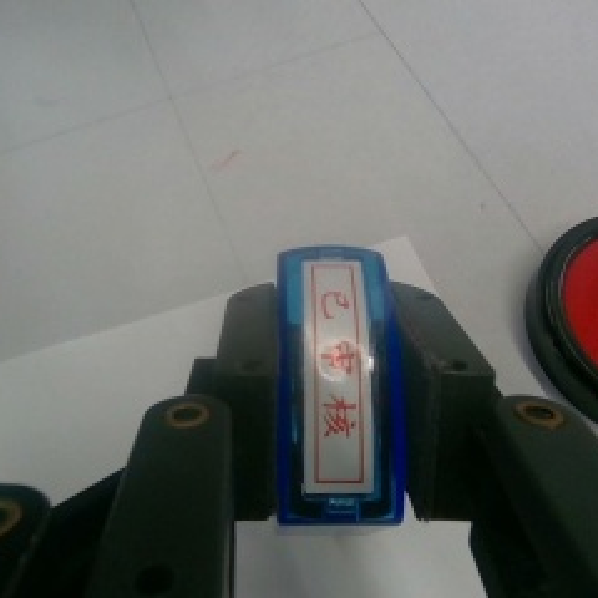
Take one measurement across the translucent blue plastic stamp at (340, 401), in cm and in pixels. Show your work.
True span ≈ 4.5 cm
Edge pixels: (340, 247), (340, 524)
Apparent span = 524 - 247 = 277 px
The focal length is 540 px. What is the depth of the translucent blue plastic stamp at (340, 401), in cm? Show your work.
Distance from the camera = focal length × true span / apparent span = 540 × 4.5 / 277 = 8.8 cm
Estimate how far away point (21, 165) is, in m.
0.204
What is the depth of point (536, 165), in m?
0.189
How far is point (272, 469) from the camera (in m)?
0.077
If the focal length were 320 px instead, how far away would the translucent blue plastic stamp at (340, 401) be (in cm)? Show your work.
Distance from the camera = focal length × true span / apparent span = 320 × 4.5 / 277 = 5.2 cm
